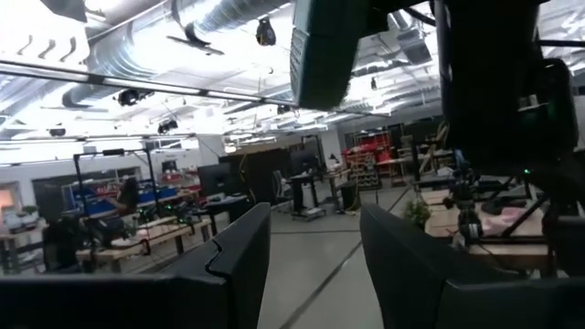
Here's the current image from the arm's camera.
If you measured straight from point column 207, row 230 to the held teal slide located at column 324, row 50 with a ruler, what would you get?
3.92 meters
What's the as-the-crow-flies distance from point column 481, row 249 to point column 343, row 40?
1.45 meters
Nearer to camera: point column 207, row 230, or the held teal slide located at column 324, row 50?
the held teal slide located at column 324, row 50
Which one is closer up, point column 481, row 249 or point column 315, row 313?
point column 481, row 249
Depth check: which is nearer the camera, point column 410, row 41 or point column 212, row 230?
point column 212, row 230
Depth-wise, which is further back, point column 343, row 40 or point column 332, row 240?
point column 332, row 240
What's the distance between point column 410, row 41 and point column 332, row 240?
3.30 meters
